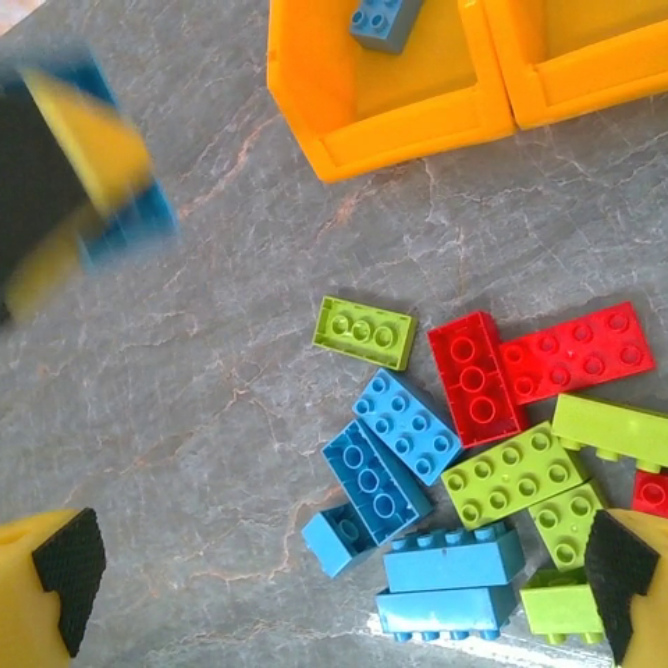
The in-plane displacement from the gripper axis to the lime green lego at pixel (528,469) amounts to 0.089 metres to the right and 0.102 metres down.
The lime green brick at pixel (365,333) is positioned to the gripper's right.
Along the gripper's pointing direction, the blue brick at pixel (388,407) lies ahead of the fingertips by 0.185 metres.
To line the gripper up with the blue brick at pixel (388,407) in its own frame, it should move 0.026 metres to the right and 0.099 metres down.
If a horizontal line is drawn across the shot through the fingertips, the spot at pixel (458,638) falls below it.
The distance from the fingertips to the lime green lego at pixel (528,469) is 0.192 metres.
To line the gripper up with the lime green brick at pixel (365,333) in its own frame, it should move 0.014 metres to the right and 0.075 metres down.
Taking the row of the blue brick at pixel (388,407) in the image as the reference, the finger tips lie below it.
